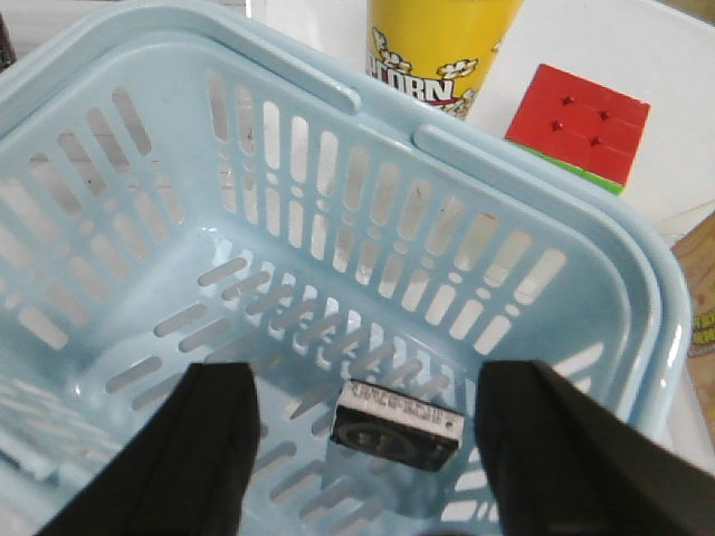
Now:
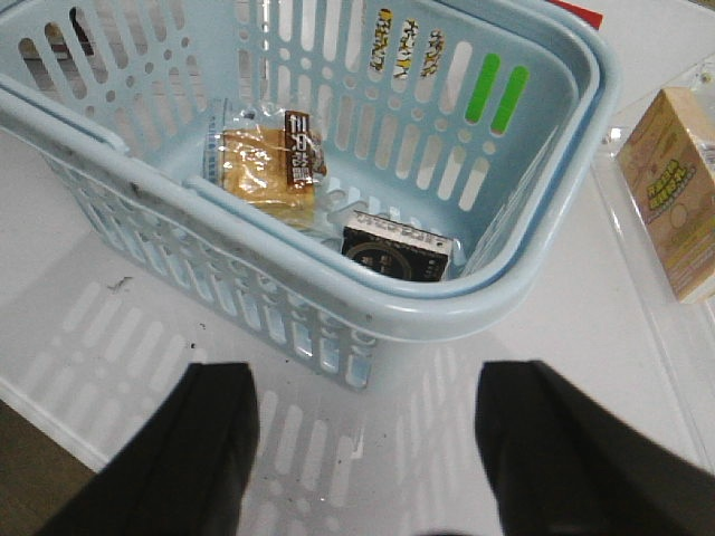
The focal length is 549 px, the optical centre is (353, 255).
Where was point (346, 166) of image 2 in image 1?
[346, 288]
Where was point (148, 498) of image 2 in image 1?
on the gripper
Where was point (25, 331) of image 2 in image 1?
out of view
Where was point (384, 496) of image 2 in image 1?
out of view
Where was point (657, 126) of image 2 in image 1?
[706, 250]
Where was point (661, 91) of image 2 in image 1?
[713, 211]
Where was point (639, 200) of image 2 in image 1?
hidden
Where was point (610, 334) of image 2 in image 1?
hidden
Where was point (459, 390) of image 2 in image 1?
out of view
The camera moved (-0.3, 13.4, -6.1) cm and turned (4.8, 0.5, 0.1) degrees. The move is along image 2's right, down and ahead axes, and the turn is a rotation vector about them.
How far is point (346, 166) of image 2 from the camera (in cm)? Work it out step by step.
Same point in image 1: (346, 288)
Lens distortion: small
With the camera's turn undone = (346, 288) rotated by (-4.8, -0.5, -0.1) degrees = (341, 335)
Disparity in y = 335 - 166 = 169 px
Pixels from centre = 335 - 255 = 80 px
Depth = (focal length · move down - pixels from centre · move ahead) / disparity = (549 · 13.4 - 80 · (-6.1)) / 169 = (7356.6 - (-488)) / 169 = 7844.6 / 169 = 46.4 cm
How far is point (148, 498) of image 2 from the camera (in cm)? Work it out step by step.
Same point in image 1: it moves with the camera, so can't triangulate
Estimated depth ≈ 7.6 cm
